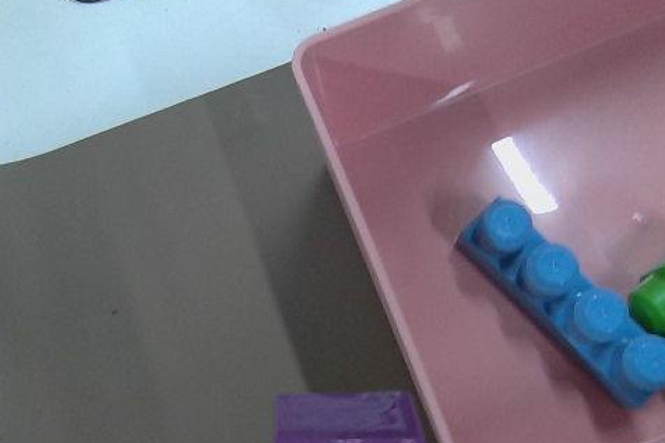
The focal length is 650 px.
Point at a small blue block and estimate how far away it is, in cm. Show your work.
Pixel: (535, 271)
Endpoints: (480, 215), (661, 389)
Span in pixels = √((661 − 480)² + (389 − 215)²) = 251 px
Physical span ≈ 12.5 cm
Distance = focal length × physical span / span in pixels = 650 × 12.5 / 251 = 32.4 cm
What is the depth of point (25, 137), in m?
0.551
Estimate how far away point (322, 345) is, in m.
0.376
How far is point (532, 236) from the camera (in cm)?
35.4
